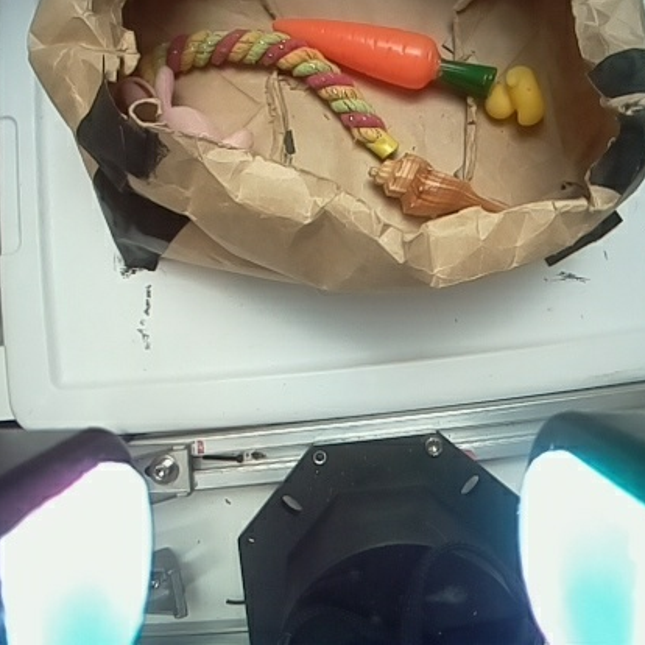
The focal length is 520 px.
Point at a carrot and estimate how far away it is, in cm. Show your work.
Location: (363, 50)
Endpoints: (286, 19), (490, 87)
Apparent size = sqrt((490 - 286)**2 + (87 - 19)**2) = 215 px
True size ~ 12.1 cm
Depth = focal length * true size / apparent size = 520 * 12.1 / 215 = 29.3 cm
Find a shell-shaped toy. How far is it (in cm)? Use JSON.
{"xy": [427, 186], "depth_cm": 27.1}
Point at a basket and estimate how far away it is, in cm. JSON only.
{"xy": [310, 226], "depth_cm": 18.8}
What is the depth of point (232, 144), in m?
0.29
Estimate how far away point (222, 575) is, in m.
0.28
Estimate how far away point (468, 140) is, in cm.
29.1
